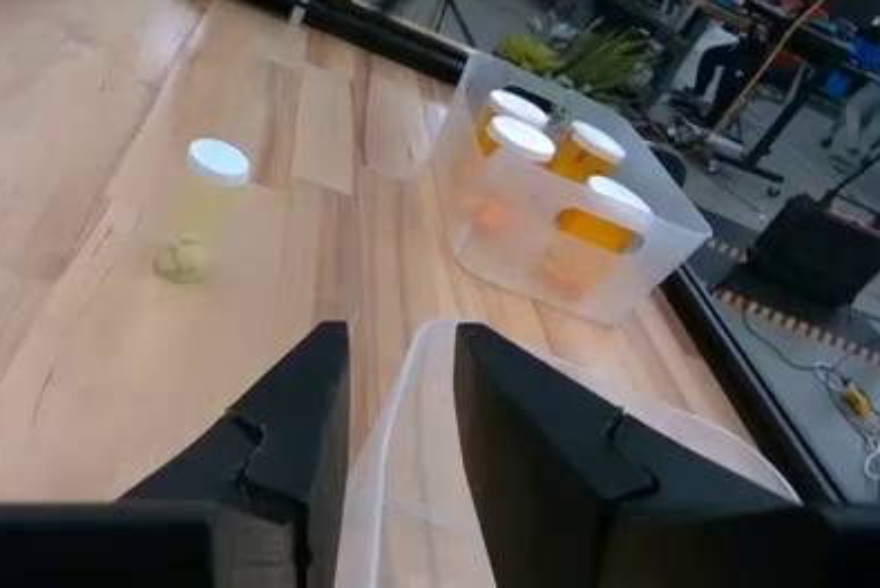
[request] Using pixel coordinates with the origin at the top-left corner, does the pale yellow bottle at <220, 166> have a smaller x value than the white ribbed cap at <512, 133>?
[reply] yes
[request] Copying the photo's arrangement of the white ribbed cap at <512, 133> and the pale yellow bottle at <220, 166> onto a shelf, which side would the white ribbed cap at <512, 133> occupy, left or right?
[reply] right
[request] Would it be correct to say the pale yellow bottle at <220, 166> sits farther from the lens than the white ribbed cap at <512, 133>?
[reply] no
